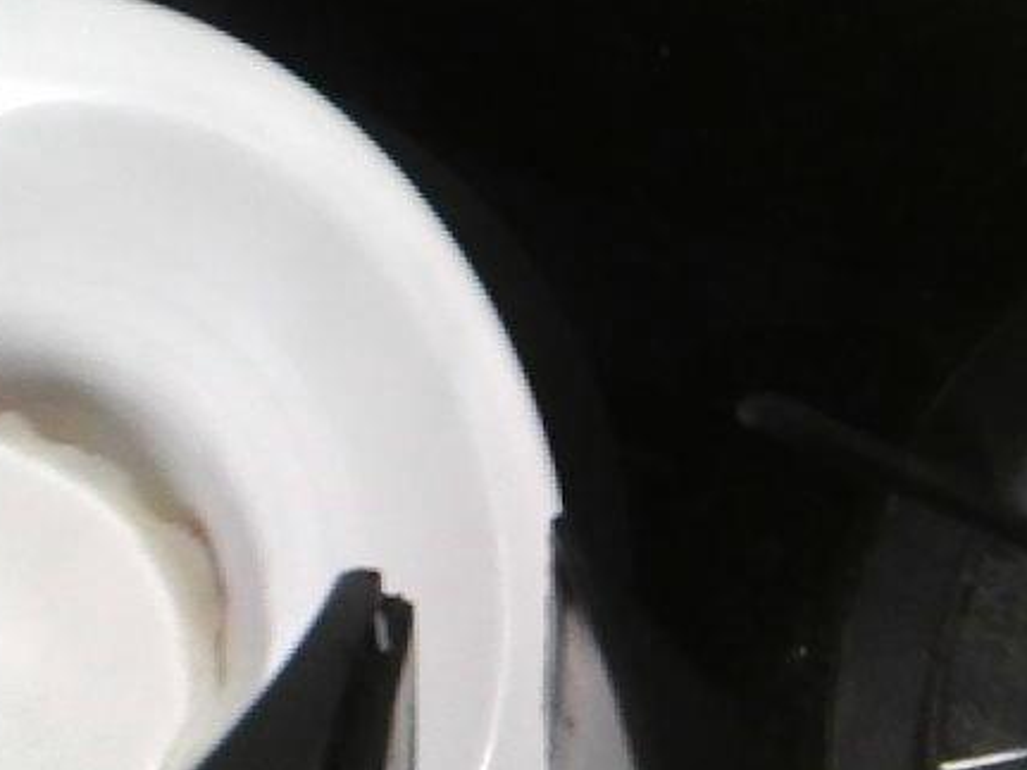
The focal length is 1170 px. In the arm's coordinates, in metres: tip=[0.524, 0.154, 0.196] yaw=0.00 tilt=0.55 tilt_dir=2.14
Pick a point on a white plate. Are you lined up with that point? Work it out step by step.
White plate: pixel (44, 201)
Where the gripper would land: (602, 585)
Offset right in the picture ≈ -0.091 m
Offset up in the picture ≈ 0.062 m
Picture right, in the arm's axes = (cos(yaw), sin(yaw)) = (cos(0.00), sin(0.00)) = (1.000, 0.000)
Picture up, in the arm's axes = (-sin(yaw), cos(yaw)) = (0.000, 1.000)
Move = offset right × picture right + offset up × picture up = -0.091 × (1.000, 0.000) + 0.062 × (0.000, 1.000) = (-0.091, 0.062) m
Goal = tip + move = (0.524, 0.154) + (-0.091, 0.062) = (0.433, 0.216) m
Length of the move = √((-0.091)² + 0.062²) = 0.110 m
Lined up (within 0.02 m)? 0.110 ≥ 0.02, so no
